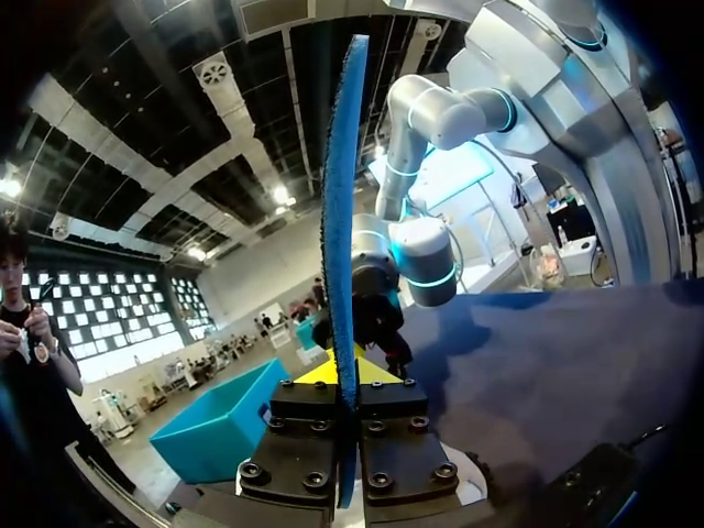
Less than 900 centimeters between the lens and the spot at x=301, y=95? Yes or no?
yes

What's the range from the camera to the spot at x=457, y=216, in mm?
Somewhere near 3398 millimeters.

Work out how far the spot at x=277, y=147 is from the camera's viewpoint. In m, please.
5.670 meters from the camera.

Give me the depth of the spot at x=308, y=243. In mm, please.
Approximately 7412 millimeters.

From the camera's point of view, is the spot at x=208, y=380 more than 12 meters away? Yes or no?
no

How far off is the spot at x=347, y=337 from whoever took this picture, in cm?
Close to 7.6 centimeters.

